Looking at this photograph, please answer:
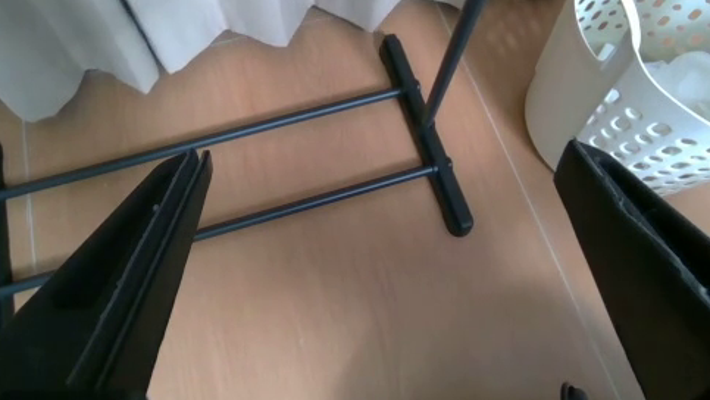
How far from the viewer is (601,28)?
889 mm

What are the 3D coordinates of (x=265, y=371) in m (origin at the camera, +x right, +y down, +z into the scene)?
(-0.138, 0.261, 0.747)

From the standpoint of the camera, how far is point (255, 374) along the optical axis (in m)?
0.746

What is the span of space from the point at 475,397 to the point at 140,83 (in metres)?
0.757

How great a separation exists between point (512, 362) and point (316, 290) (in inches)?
12.87

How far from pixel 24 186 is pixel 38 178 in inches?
1.31

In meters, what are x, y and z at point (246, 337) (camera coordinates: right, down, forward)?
(-0.171, 0.214, 0.763)

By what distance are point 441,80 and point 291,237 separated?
0.352 metres

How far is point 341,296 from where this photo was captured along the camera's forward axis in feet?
2.592

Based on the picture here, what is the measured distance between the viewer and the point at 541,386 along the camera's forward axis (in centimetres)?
75.7

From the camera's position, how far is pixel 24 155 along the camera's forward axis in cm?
83.8

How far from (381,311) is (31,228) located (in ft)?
1.972

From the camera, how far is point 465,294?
79.9 cm

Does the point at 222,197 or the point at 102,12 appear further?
the point at 222,197

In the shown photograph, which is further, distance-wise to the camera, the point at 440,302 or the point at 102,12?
the point at 440,302

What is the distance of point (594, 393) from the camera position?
2.471 ft

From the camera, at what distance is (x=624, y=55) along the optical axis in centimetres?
55.3

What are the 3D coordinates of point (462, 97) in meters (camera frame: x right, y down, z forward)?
(0.204, -0.196, 0.919)

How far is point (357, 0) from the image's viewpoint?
2.872ft

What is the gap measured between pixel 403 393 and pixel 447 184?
0.341 meters
